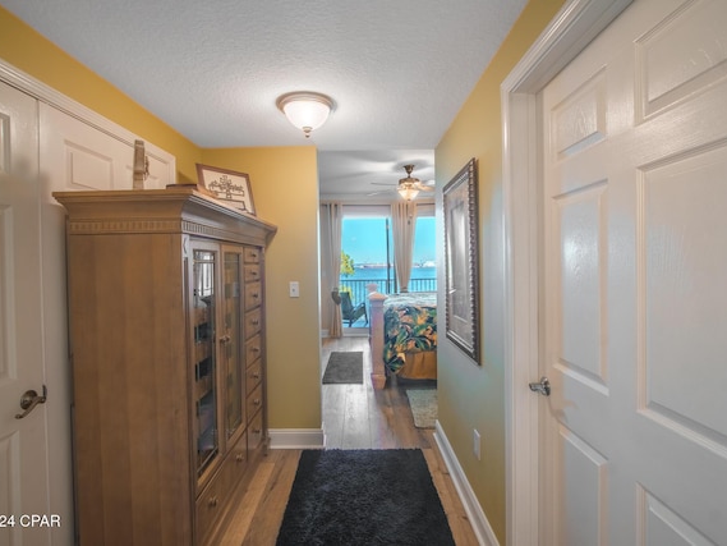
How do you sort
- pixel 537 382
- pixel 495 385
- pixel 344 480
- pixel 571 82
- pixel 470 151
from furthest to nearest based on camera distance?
pixel 344 480, pixel 470 151, pixel 495 385, pixel 537 382, pixel 571 82

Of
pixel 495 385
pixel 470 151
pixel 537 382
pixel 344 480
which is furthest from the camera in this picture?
pixel 344 480

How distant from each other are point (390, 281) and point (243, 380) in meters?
4.80

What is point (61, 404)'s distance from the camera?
147 centimetres

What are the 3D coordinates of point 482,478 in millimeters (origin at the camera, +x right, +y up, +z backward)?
(611, -1051, -1689)

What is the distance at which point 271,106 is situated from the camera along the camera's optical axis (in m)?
1.99

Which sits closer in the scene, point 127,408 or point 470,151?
point 127,408

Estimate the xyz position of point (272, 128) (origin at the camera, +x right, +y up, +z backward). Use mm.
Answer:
(-608, 977, -2302)

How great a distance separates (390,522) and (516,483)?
879 mm

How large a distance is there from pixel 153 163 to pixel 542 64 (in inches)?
83.6

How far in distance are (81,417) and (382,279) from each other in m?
5.71

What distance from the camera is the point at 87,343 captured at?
1455mm

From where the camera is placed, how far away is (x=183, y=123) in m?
2.22

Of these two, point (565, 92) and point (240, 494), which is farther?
point (240, 494)

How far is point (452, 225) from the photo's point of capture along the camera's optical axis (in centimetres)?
210

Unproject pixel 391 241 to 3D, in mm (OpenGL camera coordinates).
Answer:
(573, 630, -6626)

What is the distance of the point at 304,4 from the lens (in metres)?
1.21

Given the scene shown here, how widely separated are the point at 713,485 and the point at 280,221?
2.59 metres

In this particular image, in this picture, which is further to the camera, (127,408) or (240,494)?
(240,494)

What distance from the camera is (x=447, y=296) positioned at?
2278 mm

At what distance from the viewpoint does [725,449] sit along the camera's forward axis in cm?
62

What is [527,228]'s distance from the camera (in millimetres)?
1291

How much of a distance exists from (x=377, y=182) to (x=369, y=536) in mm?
4489
